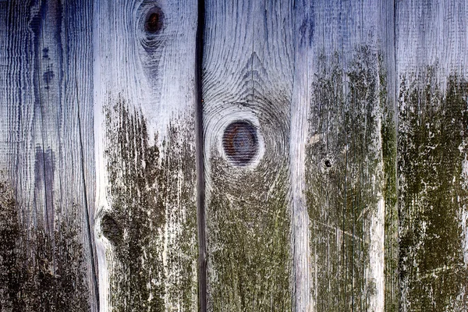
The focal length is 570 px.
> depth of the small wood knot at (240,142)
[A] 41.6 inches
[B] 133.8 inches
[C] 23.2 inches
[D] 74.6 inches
C
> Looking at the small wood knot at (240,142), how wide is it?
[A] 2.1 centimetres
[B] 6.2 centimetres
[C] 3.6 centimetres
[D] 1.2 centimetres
C
